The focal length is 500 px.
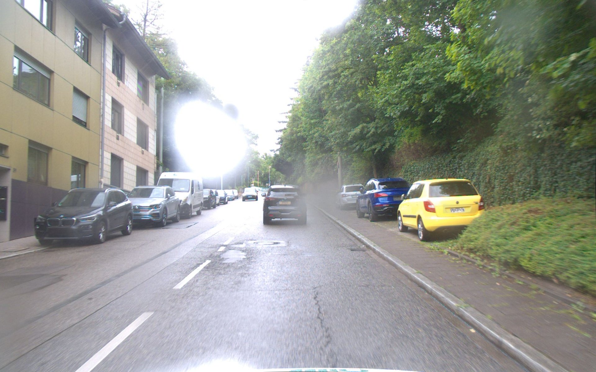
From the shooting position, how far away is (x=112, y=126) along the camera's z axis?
1000 inches

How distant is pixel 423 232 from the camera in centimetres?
1274

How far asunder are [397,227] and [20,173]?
41.0ft

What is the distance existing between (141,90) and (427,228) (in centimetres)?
2274

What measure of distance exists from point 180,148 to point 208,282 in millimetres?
32214

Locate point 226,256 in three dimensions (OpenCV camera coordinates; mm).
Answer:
(-1698, 1565, 11182)

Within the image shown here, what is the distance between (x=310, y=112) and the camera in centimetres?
5931

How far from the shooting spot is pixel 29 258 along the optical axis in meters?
12.0

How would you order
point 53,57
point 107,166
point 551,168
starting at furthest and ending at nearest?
point 107,166, point 53,57, point 551,168

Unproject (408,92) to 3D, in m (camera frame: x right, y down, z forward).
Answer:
(3.82, -3.10, 18.03)

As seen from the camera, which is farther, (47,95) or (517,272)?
(47,95)

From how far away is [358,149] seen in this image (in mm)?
31399

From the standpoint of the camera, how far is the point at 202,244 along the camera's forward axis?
531 inches

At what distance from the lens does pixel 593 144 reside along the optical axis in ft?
34.1

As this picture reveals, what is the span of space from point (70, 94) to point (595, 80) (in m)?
19.0

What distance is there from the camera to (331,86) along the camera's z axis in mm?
32759

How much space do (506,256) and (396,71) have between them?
14.5 m

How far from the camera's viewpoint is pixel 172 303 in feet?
21.9

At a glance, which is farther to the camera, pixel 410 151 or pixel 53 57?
pixel 410 151

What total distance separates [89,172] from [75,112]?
102 inches

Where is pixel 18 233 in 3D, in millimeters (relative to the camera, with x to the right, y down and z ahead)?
(-9158, 1564, 16123)

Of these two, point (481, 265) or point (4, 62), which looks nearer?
point (481, 265)

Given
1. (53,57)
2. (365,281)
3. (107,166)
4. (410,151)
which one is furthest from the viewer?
(410,151)
